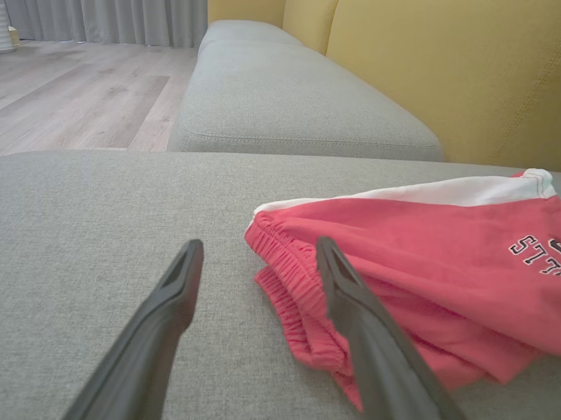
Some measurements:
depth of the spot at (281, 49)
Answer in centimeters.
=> 111.2
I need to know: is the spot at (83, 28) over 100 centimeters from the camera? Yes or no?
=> Yes
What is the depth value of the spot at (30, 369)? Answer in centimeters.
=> 12.8
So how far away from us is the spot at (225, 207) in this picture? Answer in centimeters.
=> 25.3
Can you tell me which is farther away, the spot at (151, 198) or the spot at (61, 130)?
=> spot at (61, 130)
